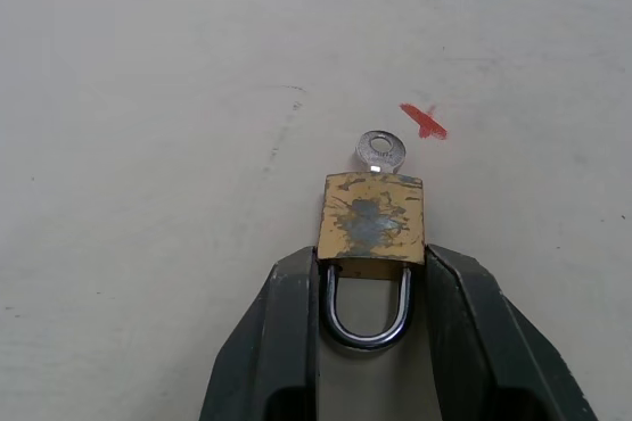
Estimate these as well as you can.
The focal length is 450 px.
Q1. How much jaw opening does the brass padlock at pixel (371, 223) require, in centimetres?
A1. 2.2 centimetres

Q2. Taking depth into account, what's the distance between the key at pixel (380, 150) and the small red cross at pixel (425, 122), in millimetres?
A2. 18 millimetres

